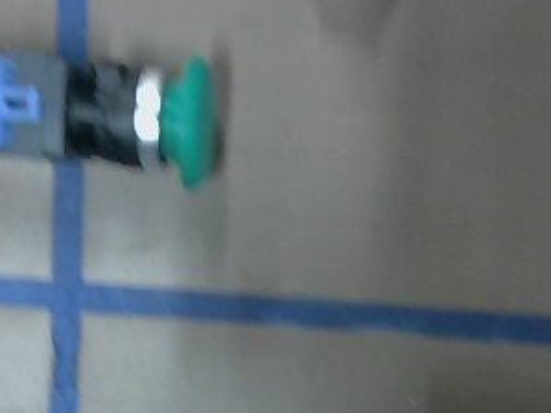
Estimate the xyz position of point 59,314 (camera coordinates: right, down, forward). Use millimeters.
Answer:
(-72, 36, 281)

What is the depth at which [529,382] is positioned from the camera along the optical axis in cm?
28.5

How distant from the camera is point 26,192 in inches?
11.04

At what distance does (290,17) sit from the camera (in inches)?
11.13

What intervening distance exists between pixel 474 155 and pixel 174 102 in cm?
10.3

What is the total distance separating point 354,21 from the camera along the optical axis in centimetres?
28.3

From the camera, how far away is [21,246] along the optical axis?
28.0 centimetres

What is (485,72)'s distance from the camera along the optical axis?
28.4cm

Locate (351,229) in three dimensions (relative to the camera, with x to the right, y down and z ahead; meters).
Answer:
(0.025, 0.008, 0.283)

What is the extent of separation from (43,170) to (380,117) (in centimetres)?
11.1

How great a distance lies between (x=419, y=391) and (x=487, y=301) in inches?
1.49

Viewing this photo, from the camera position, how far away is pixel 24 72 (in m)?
0.245

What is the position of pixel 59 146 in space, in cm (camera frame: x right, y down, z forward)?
(-6.1, -1.7, 24.4)

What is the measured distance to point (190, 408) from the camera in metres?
0.282

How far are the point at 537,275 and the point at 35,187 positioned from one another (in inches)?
6.62

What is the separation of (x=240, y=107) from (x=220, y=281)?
5.7 cm

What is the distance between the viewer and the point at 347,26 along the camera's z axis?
28.3cm

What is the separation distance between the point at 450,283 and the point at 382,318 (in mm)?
25
